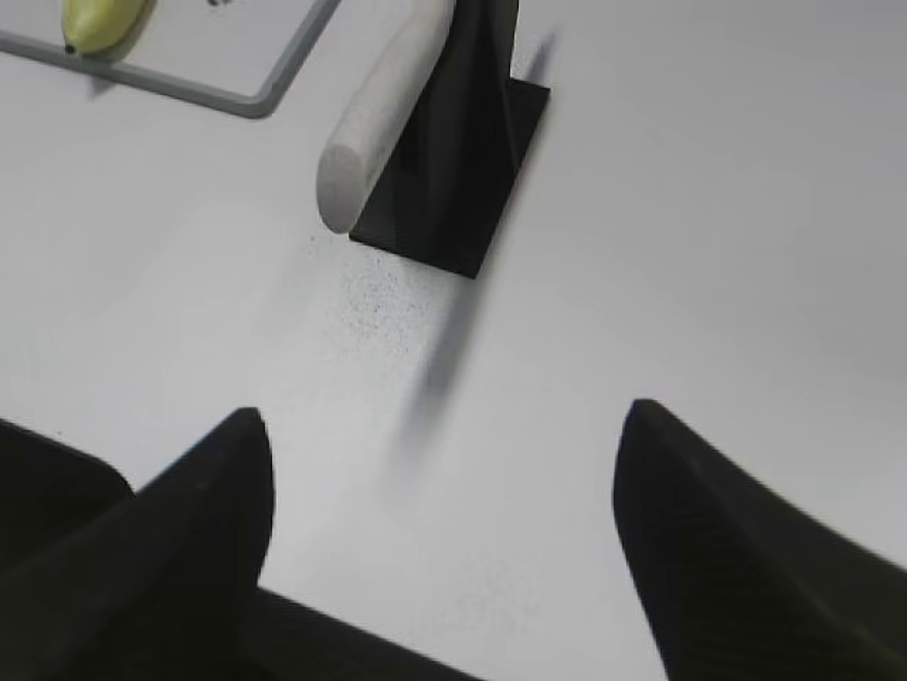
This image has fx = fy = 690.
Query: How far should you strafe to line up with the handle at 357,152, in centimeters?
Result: 2.9 left
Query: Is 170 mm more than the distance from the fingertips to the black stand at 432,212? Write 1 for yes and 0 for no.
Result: 0
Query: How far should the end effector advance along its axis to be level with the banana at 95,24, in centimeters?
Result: 37.9
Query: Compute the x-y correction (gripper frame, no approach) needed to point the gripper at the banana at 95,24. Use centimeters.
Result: 21.3 left, 5.7 up
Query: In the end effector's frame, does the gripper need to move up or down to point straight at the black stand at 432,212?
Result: down
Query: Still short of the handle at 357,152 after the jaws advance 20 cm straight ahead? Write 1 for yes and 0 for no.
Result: 0
